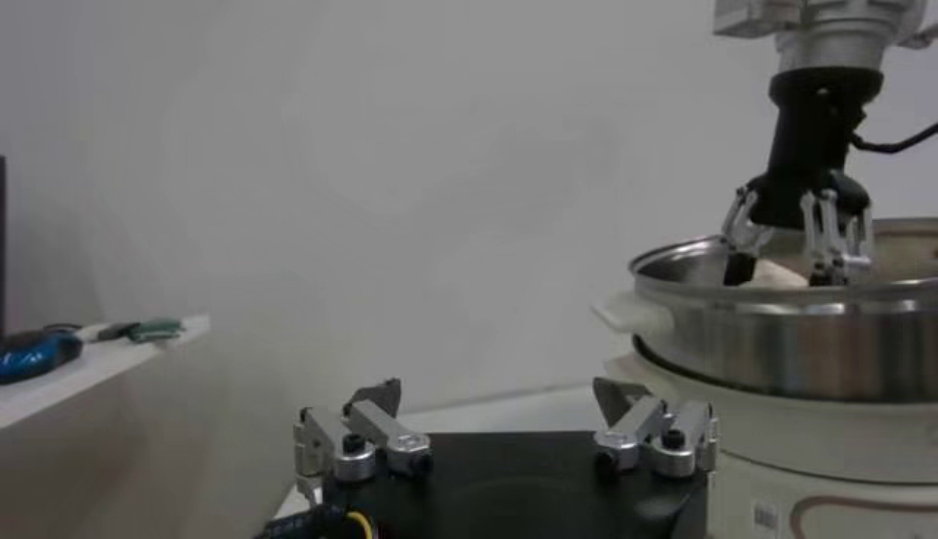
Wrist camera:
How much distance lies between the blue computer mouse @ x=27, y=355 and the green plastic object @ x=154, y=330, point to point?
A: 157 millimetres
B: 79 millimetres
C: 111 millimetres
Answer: C
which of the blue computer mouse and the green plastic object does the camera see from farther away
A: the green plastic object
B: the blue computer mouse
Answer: A
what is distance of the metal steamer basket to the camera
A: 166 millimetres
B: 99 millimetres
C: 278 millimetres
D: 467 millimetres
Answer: C
